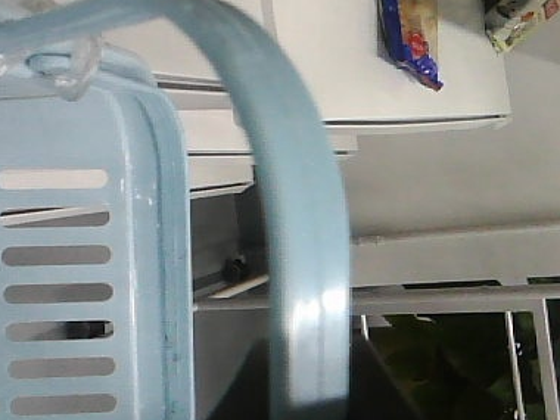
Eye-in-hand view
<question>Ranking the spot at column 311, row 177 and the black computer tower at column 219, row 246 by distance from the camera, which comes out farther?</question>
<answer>Black computer tower not found.</answer>
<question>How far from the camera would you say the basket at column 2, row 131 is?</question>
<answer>30.6 cm.</answer>
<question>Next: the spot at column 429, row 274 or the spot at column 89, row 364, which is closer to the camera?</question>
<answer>The spot at column 89, row 364.</answer>
